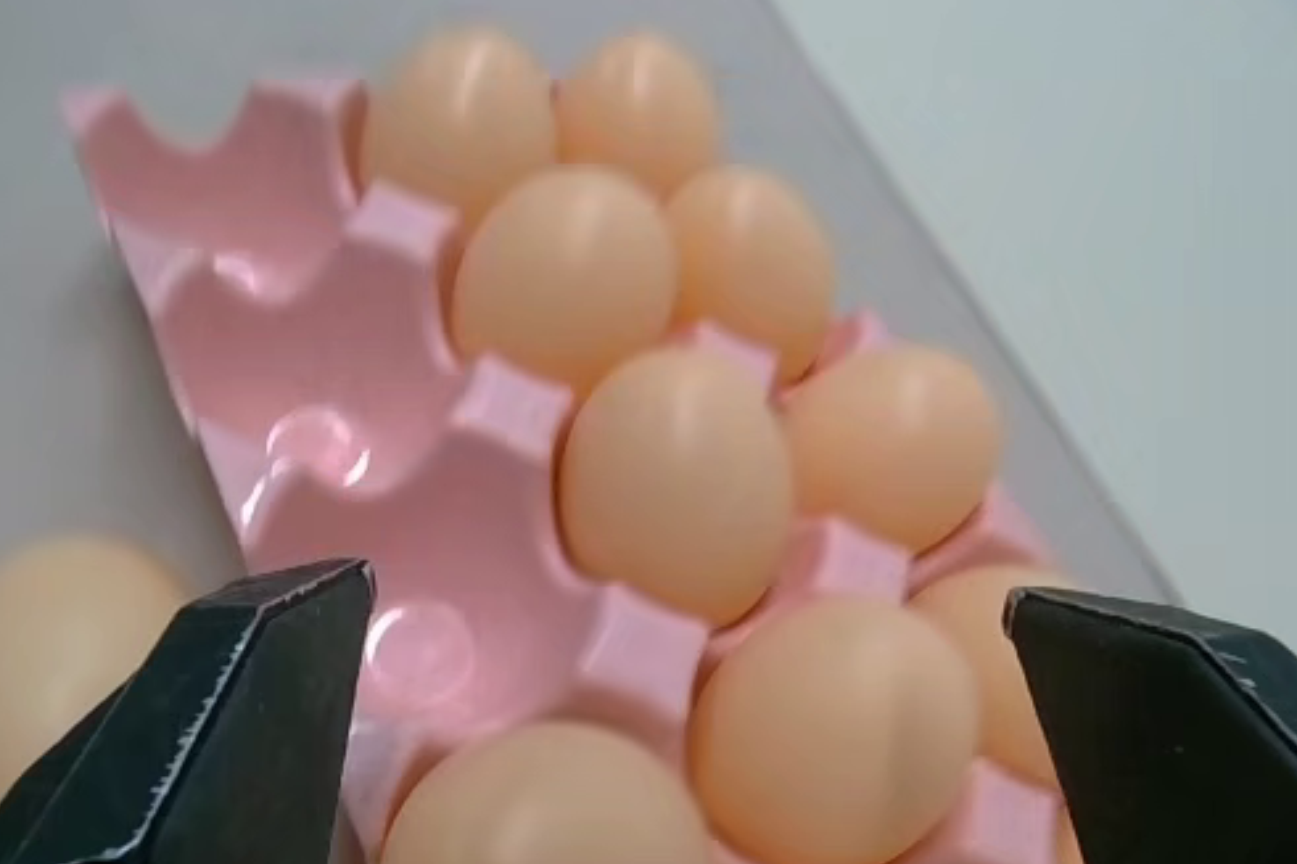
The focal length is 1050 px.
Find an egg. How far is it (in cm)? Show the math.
Position in the image: (672, 471)
Edges: (572, 430), (790, 517)
Size in pixels = sqrt((790 - 572)^2 + (517 - 430)^2) = 235 px
Actual size ≈ 3.7 cm
Distance from the camera = focal length * actual size / size in pixels = 1050 * 3.7 / 235 = 16.5 cm
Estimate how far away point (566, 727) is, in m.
0.131
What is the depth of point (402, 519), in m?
0.162
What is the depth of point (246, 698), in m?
0.068
